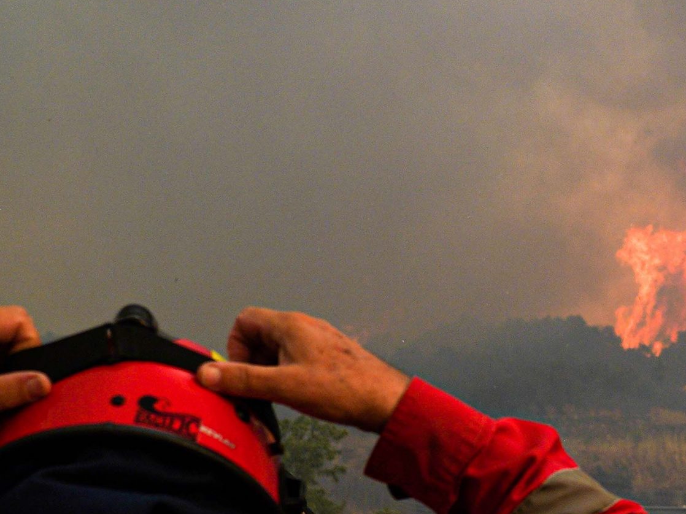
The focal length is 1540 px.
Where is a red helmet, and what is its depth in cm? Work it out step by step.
Location: (148, 406)
Edge pixels: (7, 356), (305, 487)
Apparent span = sqrt((305 - 7)**2 + (487 - 356)**2) = 326 px
Actual span ~ 26.1 cm
Distance from the camera = focal length * actual span / apparent span = 1540 * 26.1 / 326 = 123.3 cm
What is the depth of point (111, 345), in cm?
125.1
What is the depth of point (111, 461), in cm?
118.0
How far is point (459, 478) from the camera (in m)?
1.304
